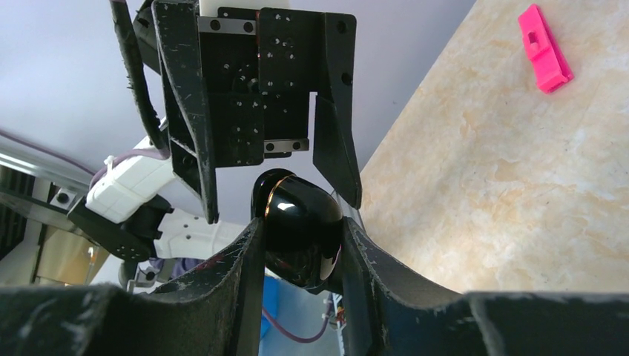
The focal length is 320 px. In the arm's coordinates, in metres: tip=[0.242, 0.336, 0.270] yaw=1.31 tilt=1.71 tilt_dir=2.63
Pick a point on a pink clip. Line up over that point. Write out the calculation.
Pink clip: at (553, 73)
Going straight down, the gripper lands at: (306, 224)
Gap right in the picture ≈ 0.142 m
Gap up in the picture ≈ 0.241 m
Picture right, in the arm's axes = (cos(yaw), sin(yaw)) = (cos(1.31), sin(1.31)) = (0.258, 0.966)
Picture up, in the arm's axes = (-sin(yaw), cos(yaw)) = (-0.966, 0.258)
Move = gap right × picture right + gap up × picture up = 0.142 × (0.258, 0.966) + 0.241 × (-0.966, 0.258) = (-0.196, 0.199) m
Target = tip + move = (0.242, 0.336) + (-0.196, 0.199) = (0.046, 0.535) m
Length of the move = √((-0.196)² + 0.199²) = 0.279 m
Already lined up (within 0.02 m)? 0.279 ≥ 0.02, so no
